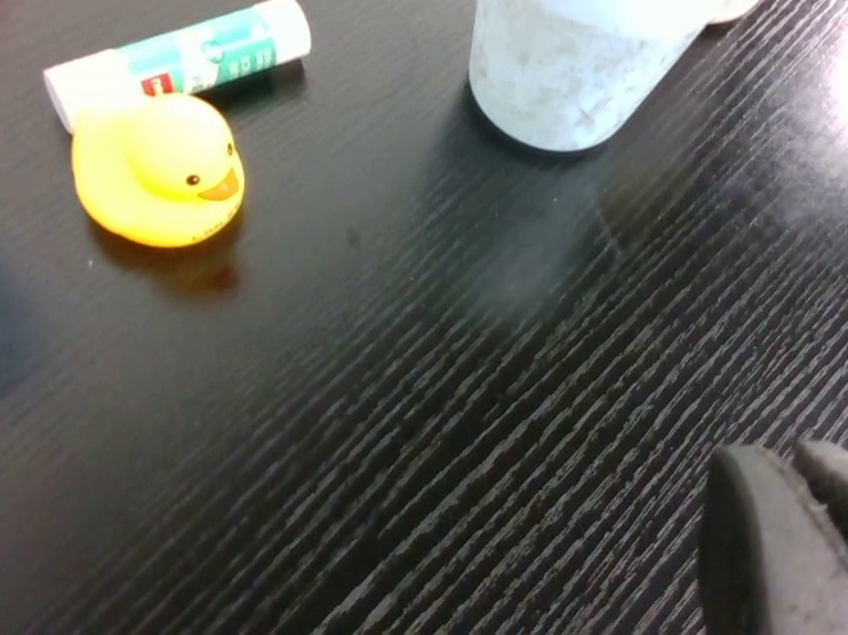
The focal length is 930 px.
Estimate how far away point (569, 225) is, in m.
0.307
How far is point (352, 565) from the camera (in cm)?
8.3
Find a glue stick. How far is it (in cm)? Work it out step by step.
Location: (226, 48)
Edges: (52, 102), (306, 22)
Size in the image = sqrt((306 - 52)**2 + (102 - 22)**2) = 266 px
Actual size ~ 8.4 cm
Distance from the camera = focal length * actual size / size in the image = 930 * 8.4 / 266 = 29.4 cm
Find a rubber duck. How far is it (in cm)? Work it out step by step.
Location: (158, 173)
Edges: (78, 193), (237, 153)
Size in the image = sqrt((237 - 78)**2 + (193 - 153)**2) = 164 px
Actual size ~ 4.7 cm
Distance from the camera = focal length * actual size / size in the image = 930 * 4.7 / 164 = 26.7 cm
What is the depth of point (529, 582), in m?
0.243
